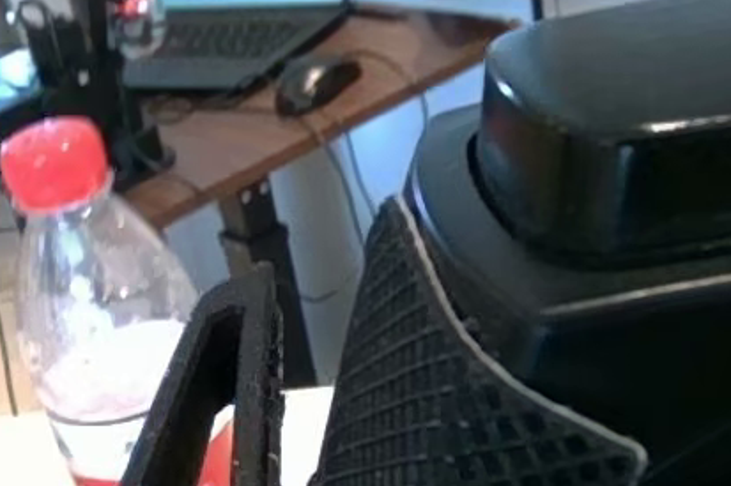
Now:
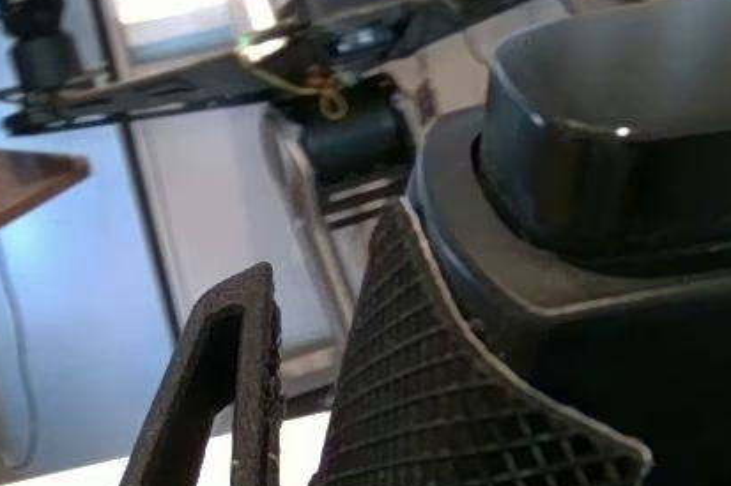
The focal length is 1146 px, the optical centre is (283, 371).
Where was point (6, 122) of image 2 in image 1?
out of view
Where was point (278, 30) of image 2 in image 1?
out of view
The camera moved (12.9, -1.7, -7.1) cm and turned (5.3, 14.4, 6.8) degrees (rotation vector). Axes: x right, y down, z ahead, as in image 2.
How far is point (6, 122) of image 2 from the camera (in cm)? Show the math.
In image 1: out of view, so can't triangulate
Estimated depth ≈ 142.3 cm
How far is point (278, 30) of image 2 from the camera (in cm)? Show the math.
In image 1: out of view, so can't triangulate
Estimated depth ≈ 139.0 cm
